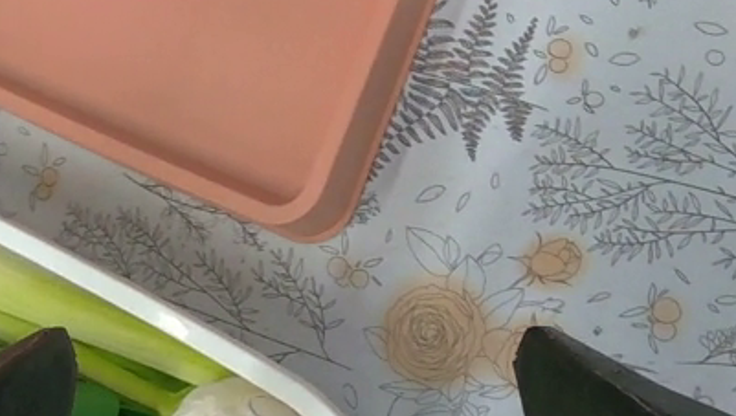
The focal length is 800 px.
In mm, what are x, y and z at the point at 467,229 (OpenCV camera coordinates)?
(39, 9, 327)

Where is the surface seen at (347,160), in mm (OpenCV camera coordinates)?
(-9, -19, 315)

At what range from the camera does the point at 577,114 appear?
0.322 meters

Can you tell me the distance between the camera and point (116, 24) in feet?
1.159

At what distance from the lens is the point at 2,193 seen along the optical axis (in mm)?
378

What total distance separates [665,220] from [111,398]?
0.728ft

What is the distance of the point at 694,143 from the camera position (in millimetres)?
311

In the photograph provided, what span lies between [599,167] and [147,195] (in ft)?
0.644

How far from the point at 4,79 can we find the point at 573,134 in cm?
25.6

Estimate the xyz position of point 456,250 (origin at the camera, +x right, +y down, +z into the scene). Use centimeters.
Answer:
(3.5, 1.8, 32.8)

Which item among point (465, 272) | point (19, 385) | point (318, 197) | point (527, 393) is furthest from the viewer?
point (465, 272)

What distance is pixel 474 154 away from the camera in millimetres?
329

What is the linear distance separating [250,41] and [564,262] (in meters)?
0.158

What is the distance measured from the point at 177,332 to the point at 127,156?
0.092 metres

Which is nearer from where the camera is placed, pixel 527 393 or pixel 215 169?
pixel 527 393

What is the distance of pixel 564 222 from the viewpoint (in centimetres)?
31.9

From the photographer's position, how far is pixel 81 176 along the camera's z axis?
37.0 centimetres

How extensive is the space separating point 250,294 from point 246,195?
0.056 metres

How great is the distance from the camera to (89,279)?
27.3 cm

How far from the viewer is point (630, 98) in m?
0.318

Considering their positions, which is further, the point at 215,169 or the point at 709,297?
the point at 215,169

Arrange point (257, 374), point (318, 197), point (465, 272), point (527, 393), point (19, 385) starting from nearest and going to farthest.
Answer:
1. point (19, 385)
2. point (527, 393)
3. point (257, 374)
4. point (318, 197)
5. point (465, 272)

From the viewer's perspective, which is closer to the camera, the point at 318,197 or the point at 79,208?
the point at 318,197
